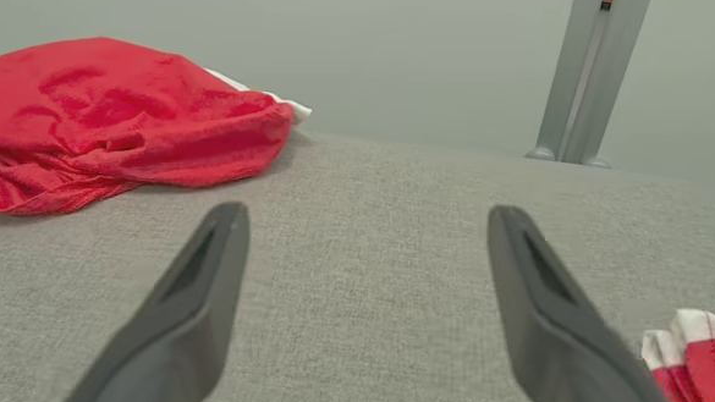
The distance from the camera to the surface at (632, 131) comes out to 28.9 inches.
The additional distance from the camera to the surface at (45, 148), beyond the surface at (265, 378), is 4.4 inches.
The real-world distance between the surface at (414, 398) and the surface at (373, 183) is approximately 6.8 inches.
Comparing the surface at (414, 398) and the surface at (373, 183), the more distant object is the surface at (373, 183).
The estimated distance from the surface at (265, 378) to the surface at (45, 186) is 7.3 inches.
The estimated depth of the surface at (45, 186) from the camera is 13.1 inches.
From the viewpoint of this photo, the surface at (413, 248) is 12.7 inches away.
